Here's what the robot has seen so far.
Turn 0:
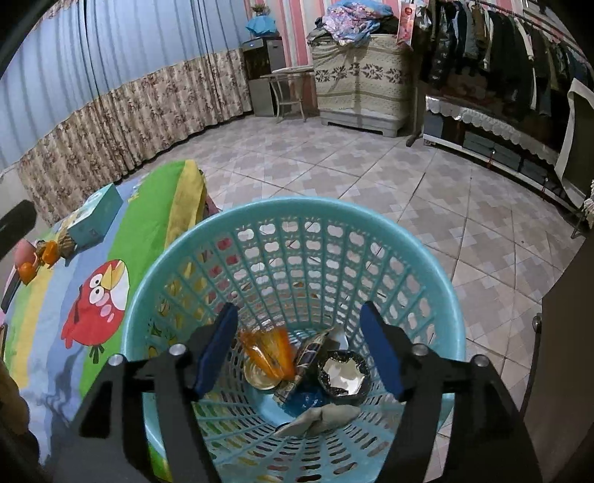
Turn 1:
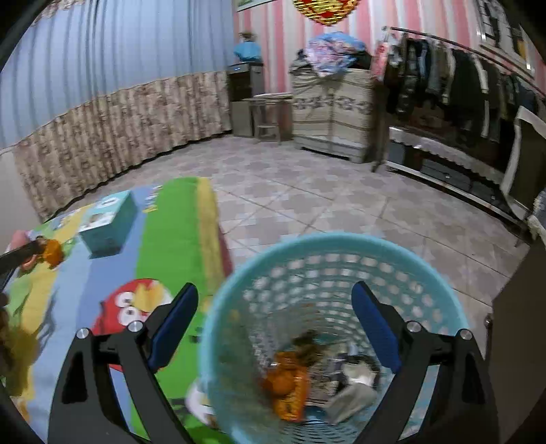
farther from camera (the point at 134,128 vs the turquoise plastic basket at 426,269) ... The point at 134,128.
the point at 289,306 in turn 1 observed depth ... 27.3cm.
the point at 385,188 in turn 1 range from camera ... 139.5cm.
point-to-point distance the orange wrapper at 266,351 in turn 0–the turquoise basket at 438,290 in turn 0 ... 22.2cm.
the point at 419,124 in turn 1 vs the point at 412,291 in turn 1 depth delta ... 128.6cm.
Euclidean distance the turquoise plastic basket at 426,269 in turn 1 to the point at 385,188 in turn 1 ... 141.6cm.
